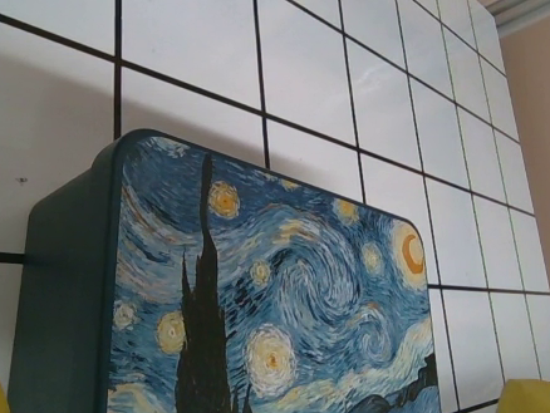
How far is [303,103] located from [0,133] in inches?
7.98

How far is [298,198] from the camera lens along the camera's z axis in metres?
0.191

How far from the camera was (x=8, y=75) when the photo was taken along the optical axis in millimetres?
196

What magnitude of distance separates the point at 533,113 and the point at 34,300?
735 mm

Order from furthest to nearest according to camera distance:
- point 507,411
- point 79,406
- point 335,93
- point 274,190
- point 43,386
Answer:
point 335,93
point 274,190
point 43,386
point 79,406
point 507,411

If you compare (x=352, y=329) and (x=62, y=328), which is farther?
(x=352, y=329)

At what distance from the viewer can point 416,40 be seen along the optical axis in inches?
20.04

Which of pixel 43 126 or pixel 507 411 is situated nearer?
pixel 507 411

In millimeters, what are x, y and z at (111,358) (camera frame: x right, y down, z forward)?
(-42, 39, 122)

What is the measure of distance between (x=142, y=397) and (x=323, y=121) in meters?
0.261

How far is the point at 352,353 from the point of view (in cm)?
19.3

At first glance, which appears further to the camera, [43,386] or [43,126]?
[43,126]

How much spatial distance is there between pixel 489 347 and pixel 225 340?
1.275 ft

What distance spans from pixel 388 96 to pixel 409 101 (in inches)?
1.52

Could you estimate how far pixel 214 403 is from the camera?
14.1 centimetres

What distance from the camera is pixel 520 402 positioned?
0.291 ft

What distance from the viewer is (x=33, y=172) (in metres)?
0.194

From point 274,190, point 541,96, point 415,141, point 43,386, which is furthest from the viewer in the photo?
point 541,96

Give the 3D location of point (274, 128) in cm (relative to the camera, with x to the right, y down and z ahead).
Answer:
(-0.1, -4.8, 31.2)

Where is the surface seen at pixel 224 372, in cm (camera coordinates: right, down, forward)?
(-1.5, 5.0, 14.7)

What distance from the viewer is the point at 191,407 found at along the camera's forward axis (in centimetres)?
13.6

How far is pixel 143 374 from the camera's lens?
128 millimetres

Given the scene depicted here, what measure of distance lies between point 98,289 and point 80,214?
0.029m
